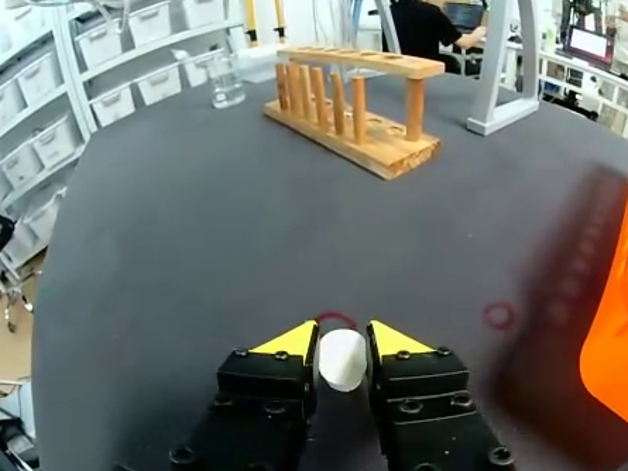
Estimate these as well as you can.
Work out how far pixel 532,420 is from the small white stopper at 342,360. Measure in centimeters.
9.0cm.
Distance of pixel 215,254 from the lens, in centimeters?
19.1cm.
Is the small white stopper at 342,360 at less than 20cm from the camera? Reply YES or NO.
YES.
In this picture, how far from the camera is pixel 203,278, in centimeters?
17.7cm.
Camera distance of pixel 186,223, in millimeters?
223mm.
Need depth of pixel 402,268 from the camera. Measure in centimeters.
16.0cm.
